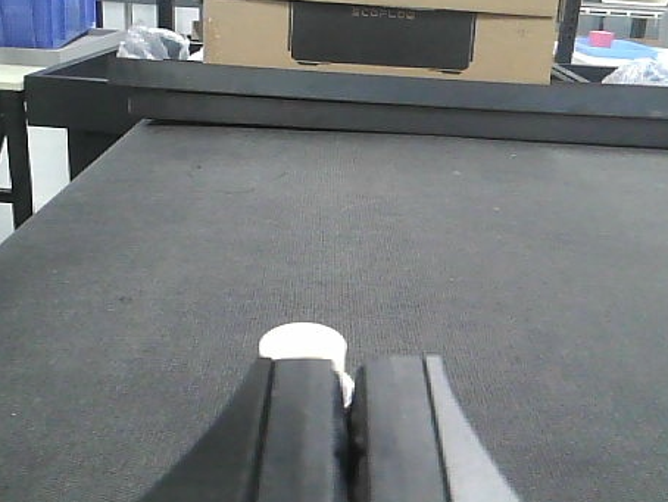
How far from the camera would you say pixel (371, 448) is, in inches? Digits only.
3.4
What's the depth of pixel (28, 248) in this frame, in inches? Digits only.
22.5
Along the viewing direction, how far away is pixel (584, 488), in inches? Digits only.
13.5
